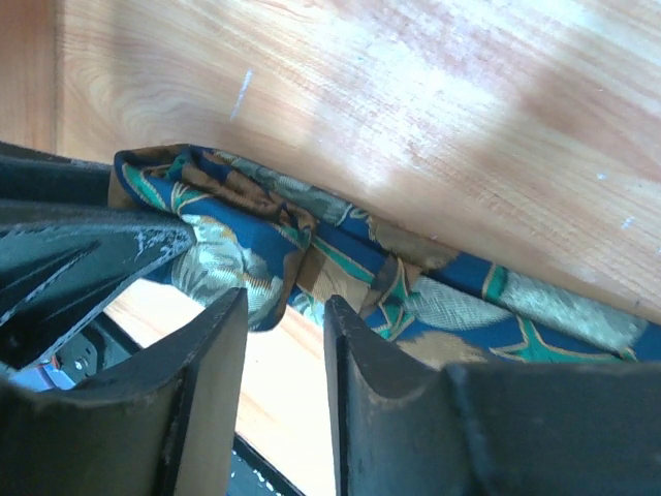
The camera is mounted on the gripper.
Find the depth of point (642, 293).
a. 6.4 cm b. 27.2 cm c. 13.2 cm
c
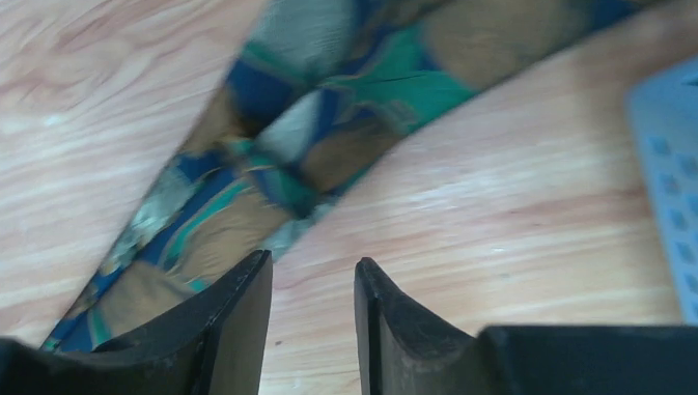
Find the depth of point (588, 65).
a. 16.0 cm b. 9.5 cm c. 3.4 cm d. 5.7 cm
a
